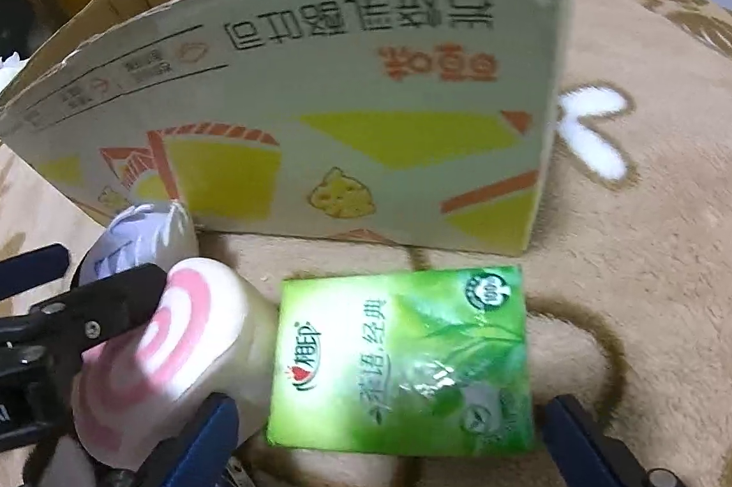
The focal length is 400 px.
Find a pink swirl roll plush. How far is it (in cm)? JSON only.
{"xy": [210, 338], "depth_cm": 9.5}
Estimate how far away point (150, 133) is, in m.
0.103
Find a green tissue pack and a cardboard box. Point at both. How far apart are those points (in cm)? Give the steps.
Green tissue pack: at (391, 364), depth ~ 10.0 cm
Cardboard box: at (277, 85), depth ~ 8.1 cm
Gap across the image ~ 7.2 cm
Depth gap = 10.0 - 8.1 = 1.9 cm
Distance = sqrt(gap across the image**2 + depth gap**2) = sqrt(7.2**2 + 1.9**2) = 7.4 cm
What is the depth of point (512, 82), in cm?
7.0
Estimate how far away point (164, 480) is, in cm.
6.5
